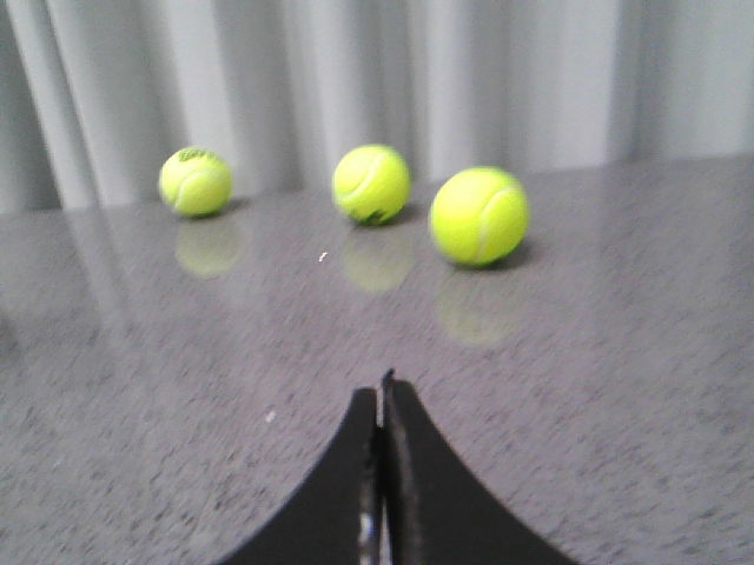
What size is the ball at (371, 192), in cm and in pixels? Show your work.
Physical span ~ 6.9 cm
Edge pixels: (371, 145), (371, 224)
Apparent span = 224 - 145 = 79 px
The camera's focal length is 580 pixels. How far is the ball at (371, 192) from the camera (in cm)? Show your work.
Depth = focal length * physical span / apparent span = 580 * 6.9 / 79 = 50.7 cm
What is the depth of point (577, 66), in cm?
59.1
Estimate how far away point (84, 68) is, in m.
0.613
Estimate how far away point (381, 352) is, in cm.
32.3
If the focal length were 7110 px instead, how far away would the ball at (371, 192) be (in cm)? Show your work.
Depth = focal length * physical span / apparent span = 7110 * 6.9 / 79 = 621.0 cm
